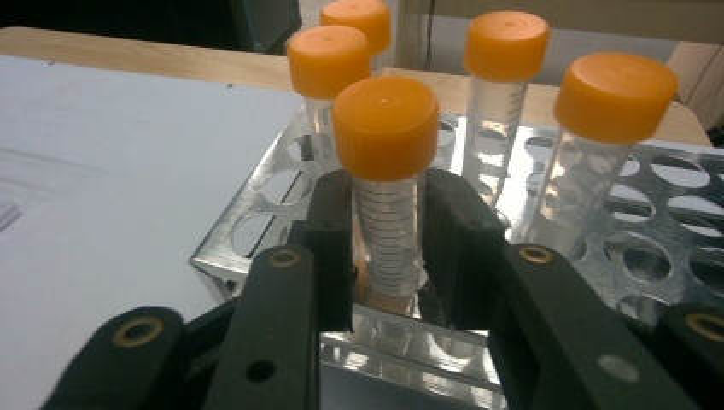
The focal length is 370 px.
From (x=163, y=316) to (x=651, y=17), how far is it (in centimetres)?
152.5

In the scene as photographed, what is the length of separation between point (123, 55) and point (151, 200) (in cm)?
28.6

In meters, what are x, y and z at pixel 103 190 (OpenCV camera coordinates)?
(-0.171, -0.010, 0.245)

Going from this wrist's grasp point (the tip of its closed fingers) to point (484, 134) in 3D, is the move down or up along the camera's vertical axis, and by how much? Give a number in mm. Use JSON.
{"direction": "up", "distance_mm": 29}

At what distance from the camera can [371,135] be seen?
0.059 m

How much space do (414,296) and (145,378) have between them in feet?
0.201

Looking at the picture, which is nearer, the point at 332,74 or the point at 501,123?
the point at 332,74

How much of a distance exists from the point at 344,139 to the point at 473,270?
3.9 cm

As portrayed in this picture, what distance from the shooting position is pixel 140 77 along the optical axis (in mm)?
346

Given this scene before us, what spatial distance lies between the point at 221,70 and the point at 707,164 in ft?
1.313

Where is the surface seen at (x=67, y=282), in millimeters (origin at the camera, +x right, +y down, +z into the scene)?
(-157, 42, 197)

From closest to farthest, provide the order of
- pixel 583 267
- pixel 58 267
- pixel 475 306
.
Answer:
pixel 475 306 < pixel 583 267 < pixel 58 267

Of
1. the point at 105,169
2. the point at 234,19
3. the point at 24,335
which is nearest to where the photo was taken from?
the point at 24,335

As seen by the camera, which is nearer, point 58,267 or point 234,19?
point 58,267

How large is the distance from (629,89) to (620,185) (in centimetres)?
7.5

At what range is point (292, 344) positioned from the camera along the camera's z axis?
53mm

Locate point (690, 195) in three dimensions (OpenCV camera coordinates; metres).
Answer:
(0.117, -0.003, 0.131)

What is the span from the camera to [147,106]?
0.311 metres

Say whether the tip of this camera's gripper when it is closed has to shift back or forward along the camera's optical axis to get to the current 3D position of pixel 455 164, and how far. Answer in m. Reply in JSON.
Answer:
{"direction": "forward", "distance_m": 0.031}

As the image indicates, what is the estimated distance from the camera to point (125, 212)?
23.0cm

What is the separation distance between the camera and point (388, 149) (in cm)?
6.0

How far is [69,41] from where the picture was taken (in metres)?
0.452

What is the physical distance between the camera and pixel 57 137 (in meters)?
0.286

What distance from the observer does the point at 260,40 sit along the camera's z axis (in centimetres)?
156.7

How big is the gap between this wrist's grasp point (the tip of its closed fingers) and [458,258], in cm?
3.8

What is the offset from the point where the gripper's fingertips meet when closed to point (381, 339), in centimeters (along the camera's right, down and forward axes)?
(-0.2, 3.7, 0.9)

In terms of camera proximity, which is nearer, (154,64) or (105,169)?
(105,169)
